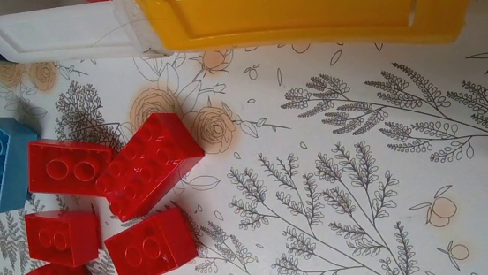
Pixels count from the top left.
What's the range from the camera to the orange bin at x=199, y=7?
About 13 cm from the camera.
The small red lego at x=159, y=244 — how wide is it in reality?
Looks like 3 cm.
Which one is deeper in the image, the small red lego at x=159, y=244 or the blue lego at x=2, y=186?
The blue lego, it's more distant.
